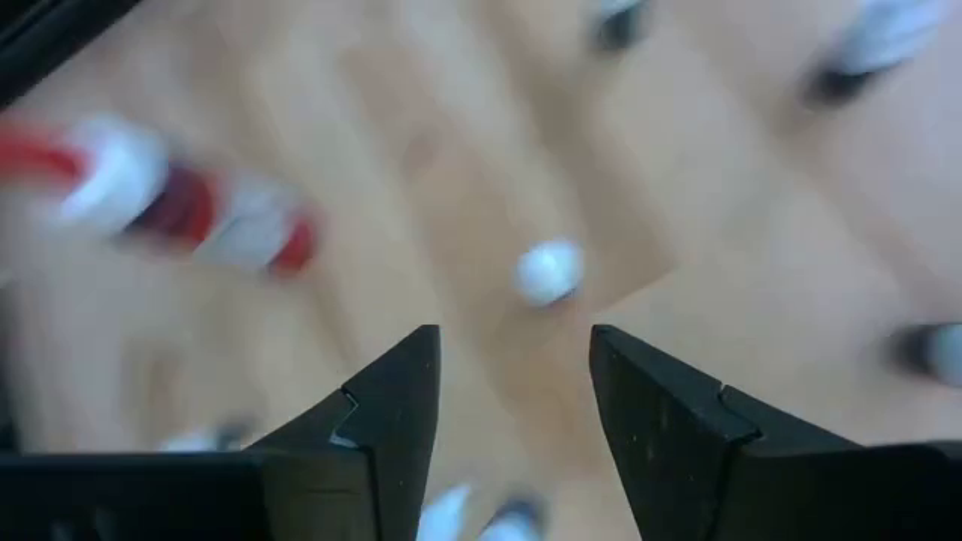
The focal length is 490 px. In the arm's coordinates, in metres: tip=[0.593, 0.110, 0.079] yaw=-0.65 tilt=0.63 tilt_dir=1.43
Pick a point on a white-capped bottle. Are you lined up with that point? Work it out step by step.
White-capped bottle: pixel (549, 271)
Where the gripper would land if lowered vertically: (578, 356)
Gap right in the image ≈ -0.003 m
Gap up in the image ≈ 0.027 m
Image right, in the arm's axes = (cos(yaw), sin(yaw)) = (cos(-0.65), sin(-0.65)) = (0.796, -0.605)
Image up, in the arm's axes = (-sin(yaw), cos(yaw)) = (0.605, 0.796)
Move = gap right · image right + gap up · image up = -0.003 · (0.796, -0.605) + 0.027 · (0.605, 0.796) = (0.014, 0.023) m
Goal = tip + move = (0.593, 0.110) + (0.014, 0.023) = (0.607, 0.133) m
Distance to move = √(0.014² + 0.023²) = 0.027 m
Lined up (within 0.02 m)? 0.027 ≥ 0.02, so no
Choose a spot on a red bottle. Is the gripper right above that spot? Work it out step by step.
Red bottle: pixel (179, 203)
Where the gripper would land if lowered vertically: (578, 356)
Gap right in the image ≈ -0.109 m
Gap up in the image ≈ 0.045 m
Image right, in the arm's axes = (cos(yaw), sin(yaw)) = (cos(-0.65), sin(-0.65)) = (0.796, -0.605)
Image up, in the arm's axes = (-sin(yaw), cos(yaw)) = (0.605, 0.796)
Move = gap right · image right + gap up · image up = -0.109 · (0.796, -0.605) + 0.045 · (0.605, 0.796) = (-0.060, 0.102) m
Goal = tip + move = (0.593, 0.110) + (-0.060, 0.102) = (0.533, 0.212) m
Distance to move = √((-0.060)² + 0.102²) = 0.118 m
Lined up (within 0.02 m)? 0.118 ≥ 0.02, so no
